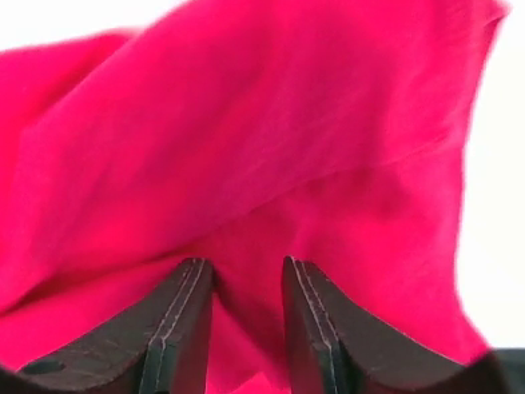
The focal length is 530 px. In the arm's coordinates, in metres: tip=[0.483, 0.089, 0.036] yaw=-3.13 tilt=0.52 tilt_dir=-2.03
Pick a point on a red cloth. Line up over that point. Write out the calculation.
Red cloth: pixel (15, 192)
Where the gripper would land: (228, 244)
Error right in the picture ≈ -0.057 m
Error up in the picture ≈ 0.025 m
Picture right, in the arm's axes = (cos(yaw), sin(yaw)) = (cos(-3.13), sin(-3.13)) = (-1.000, -0.012)
Picture up, in the arm's axes = (-sin(yaw), cos(yaw)) = (0.012, -1.000)
Move = error right × picture right + error up × picture up = -0.057 × (-1.000, -0.012) + 0.025 × (0.012, -1.000) = (0.057, -0.024) m
Target = tip + move = (0.483, 0.089) + (0.057, -0.024) = (0.540, 0.065) m
Length of the move = √(0.057² + (-0.024)²) = 0.062 m
Lined up before the move (within 0.02 m)? 0.062 ≥ 0.02, so no
